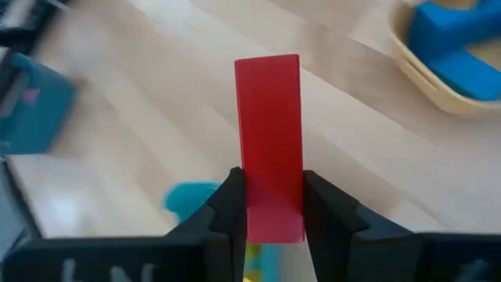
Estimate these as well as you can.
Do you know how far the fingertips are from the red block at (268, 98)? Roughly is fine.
0.04 metres
